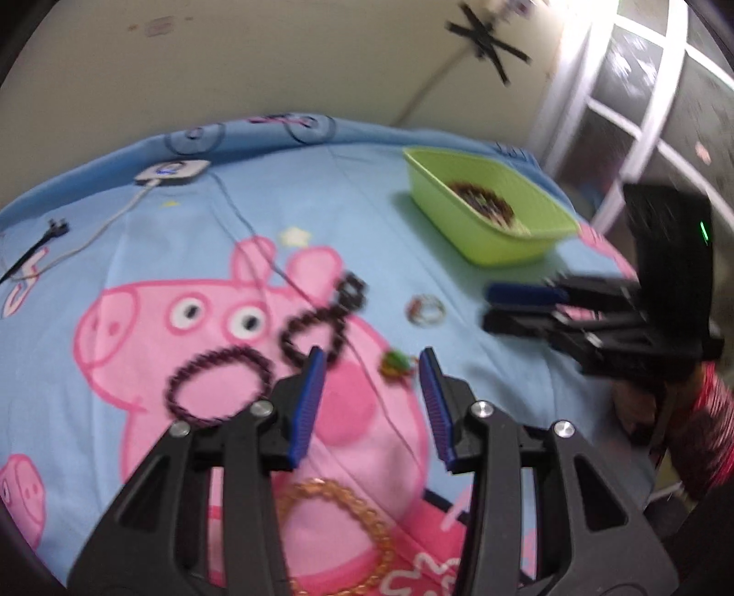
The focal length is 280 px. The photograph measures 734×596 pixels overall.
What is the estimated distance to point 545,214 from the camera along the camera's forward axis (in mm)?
293

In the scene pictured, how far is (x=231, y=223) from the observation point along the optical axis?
0.735 feet

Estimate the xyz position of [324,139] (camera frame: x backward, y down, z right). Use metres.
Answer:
(-0.344, -0.206, -0.062)

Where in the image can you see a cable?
(137, 199)

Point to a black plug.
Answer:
(54, 227)

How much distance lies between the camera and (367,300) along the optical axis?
0.638ft

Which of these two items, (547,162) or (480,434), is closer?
(480,434)

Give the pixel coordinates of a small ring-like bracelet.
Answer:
(425, 311)

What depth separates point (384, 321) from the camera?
18.5 cm

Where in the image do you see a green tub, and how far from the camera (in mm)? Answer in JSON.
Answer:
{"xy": [459, 215], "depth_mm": 222}

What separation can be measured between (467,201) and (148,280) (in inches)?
13.21

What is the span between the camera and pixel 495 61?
36.5 centimetres

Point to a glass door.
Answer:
[642,115]

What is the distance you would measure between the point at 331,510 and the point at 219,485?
2.17 inches

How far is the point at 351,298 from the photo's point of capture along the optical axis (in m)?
0.183

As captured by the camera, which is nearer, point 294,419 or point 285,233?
point 294,419

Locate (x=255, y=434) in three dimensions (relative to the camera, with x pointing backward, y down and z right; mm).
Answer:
(-65, 39, -31)

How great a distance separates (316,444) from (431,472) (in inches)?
2.42

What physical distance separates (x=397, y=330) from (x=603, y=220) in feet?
1.920

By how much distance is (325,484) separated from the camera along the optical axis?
4.37 inches

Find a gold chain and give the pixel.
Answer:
(340, 527)

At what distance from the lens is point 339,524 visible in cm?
9.8

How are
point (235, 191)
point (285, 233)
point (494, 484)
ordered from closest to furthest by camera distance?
point (494, 484) < point (285, 233) < point (235, 191)
